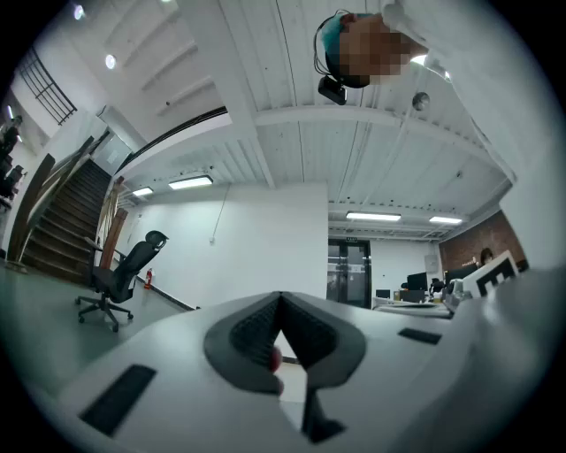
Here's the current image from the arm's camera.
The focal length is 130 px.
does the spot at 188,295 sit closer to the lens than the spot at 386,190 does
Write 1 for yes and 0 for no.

1

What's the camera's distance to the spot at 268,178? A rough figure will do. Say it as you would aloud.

two hundred thirteen centimetres

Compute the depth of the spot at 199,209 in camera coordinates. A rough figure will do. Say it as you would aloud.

two hundred fifty-one centimetres

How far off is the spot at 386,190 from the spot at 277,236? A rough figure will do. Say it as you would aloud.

two hundred thirty-seven centimetres

